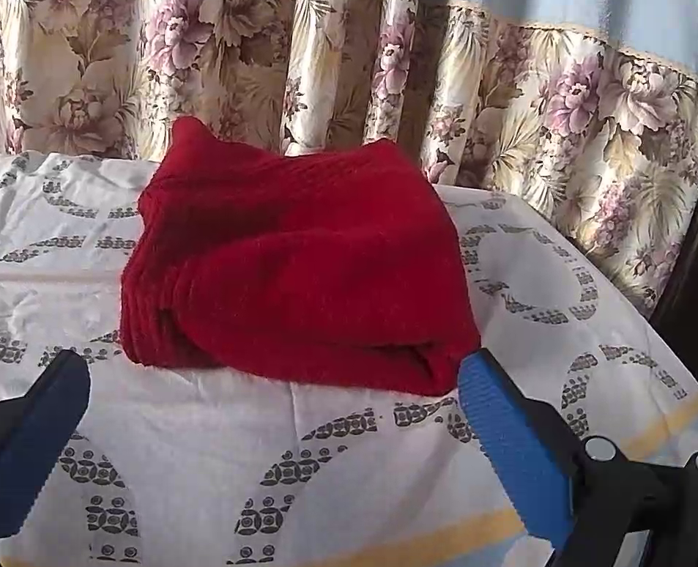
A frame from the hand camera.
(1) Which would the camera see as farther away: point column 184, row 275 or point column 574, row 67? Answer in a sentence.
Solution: Of point column 184, row 275 and point column 574, row 67, the more remote from the camera is point column 574, row 67.
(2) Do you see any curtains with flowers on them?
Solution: Yes, there are floral curtains in the background.
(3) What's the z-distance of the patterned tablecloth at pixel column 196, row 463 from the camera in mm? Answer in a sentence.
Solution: The patterned tablecloth at pixel column 196, row 463 has a depth from the camera of 196 mm.
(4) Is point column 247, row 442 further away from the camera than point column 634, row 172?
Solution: nope
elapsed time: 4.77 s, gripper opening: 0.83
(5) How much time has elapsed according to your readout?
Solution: 4.77 s
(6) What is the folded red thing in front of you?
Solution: A folded knit garment or cloth
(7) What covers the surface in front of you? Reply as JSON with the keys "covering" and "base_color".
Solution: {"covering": "patterned cloth", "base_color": "white"}
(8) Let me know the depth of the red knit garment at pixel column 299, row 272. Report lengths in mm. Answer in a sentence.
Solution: The red knit garment at pixel column 299, row 272 is at a depth of 228 mm.
